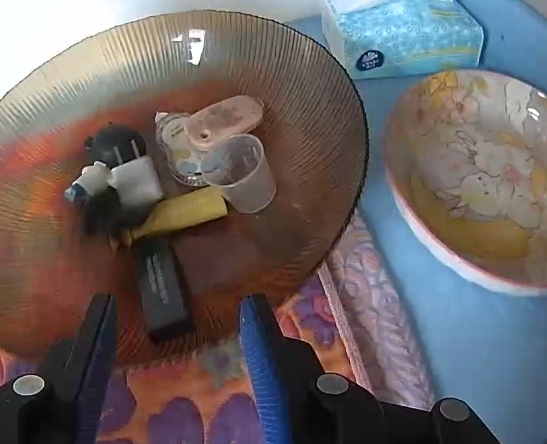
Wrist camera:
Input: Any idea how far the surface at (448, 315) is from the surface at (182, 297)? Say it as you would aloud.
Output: one hundred fifty-four millimetres
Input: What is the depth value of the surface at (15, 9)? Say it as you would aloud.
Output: two hundred ninety-one millimetres
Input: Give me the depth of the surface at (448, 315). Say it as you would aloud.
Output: two hundred twenty-six millimetres
